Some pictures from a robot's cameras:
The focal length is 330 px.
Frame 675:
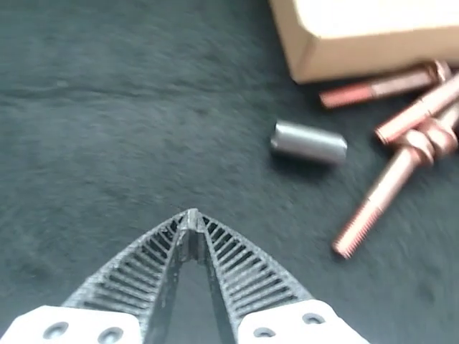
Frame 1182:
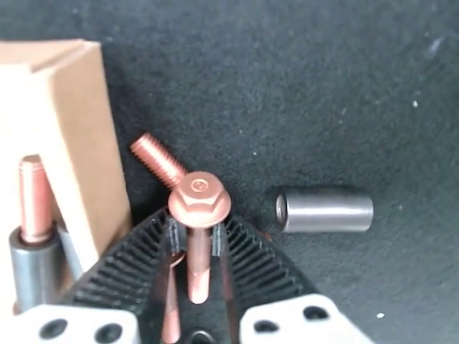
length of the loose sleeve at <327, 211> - 1.4 inches.
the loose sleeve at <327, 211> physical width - 0.7 inches.
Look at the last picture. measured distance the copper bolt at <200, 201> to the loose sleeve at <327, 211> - 1.9 inches.
